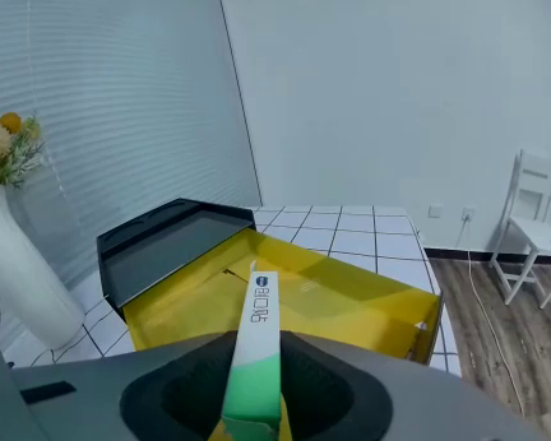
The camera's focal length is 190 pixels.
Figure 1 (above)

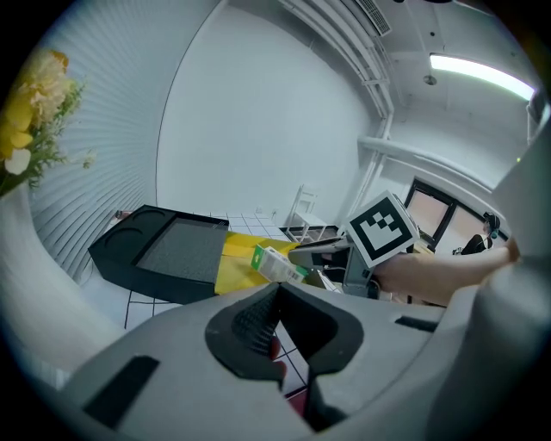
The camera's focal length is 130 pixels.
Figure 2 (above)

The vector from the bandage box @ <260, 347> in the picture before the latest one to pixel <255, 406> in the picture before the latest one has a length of three centimetres.
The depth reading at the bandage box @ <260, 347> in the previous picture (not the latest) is nine centimetres.
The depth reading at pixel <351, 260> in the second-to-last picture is twenty-six centimetres.
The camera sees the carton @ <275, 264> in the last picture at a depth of twenty-seven centimetres.
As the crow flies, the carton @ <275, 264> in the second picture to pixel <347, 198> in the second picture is two hundred ninety-six centimetres.
